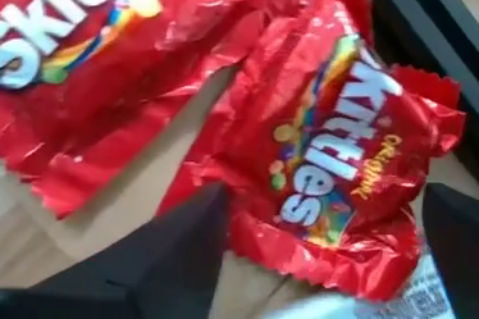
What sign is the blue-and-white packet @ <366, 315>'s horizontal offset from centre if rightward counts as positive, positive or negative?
positive
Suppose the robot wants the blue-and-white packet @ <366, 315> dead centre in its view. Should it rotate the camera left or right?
right
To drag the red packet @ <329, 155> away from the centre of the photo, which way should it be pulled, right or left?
right
